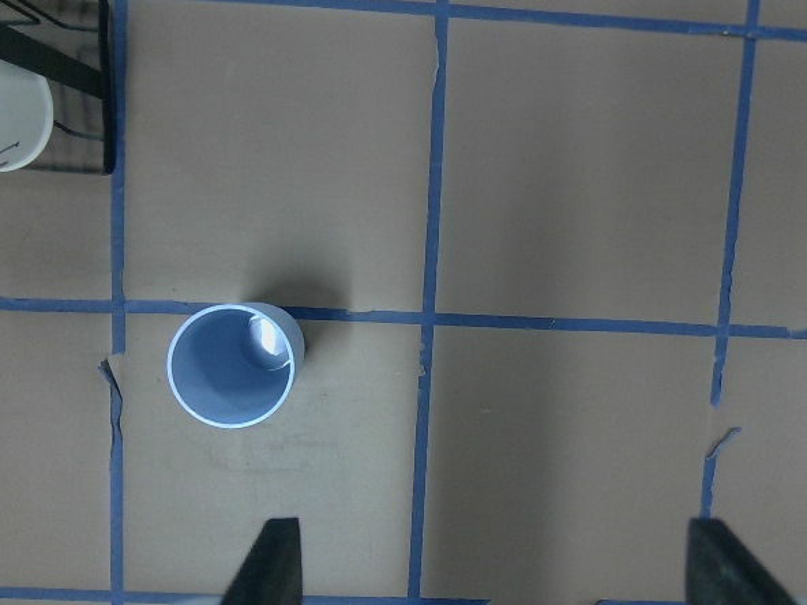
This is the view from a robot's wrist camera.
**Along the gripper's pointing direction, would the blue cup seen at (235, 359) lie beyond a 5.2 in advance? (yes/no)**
Yes

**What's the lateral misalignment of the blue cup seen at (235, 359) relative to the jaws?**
Left 6.8 in

